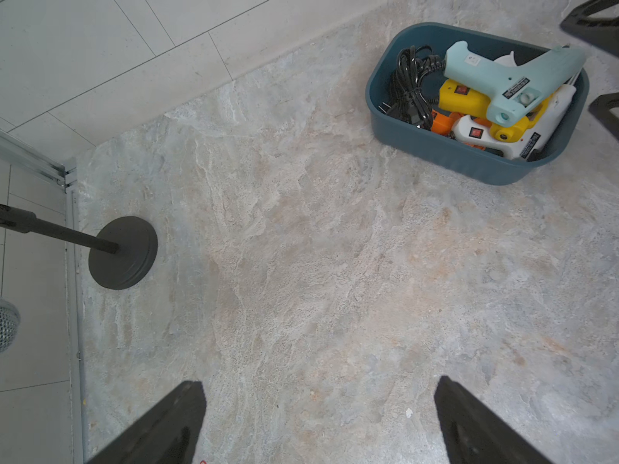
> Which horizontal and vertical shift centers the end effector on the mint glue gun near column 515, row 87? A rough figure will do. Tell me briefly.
Move 224 millimeters right and 102 millimeters up.
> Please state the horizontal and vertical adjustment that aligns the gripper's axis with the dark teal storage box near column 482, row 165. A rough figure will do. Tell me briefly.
I'd say 203 millimeters right and 22 millimeters up.
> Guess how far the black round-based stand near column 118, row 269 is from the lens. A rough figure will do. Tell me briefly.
Estimated at 389 millimeters.
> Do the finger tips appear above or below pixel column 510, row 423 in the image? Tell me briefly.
In the image, the finger tips are above pixel column 510, row 423.
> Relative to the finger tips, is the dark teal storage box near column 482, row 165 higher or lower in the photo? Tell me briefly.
The dark teal storage box near column 482, row 165 is higher in the photo.
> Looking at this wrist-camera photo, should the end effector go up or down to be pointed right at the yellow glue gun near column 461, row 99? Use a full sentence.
Go up to aim at the yellow glue gun near column 461, row 99.
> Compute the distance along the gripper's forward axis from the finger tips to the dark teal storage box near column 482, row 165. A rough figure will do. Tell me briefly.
Close to 270 millimeters.
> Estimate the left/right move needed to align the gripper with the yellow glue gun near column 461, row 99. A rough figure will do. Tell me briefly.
184 millimeters right, approximately.
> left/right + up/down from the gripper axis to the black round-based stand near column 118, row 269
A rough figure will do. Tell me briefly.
The gripper should go 302 millimeters left and 121 millimeters down.
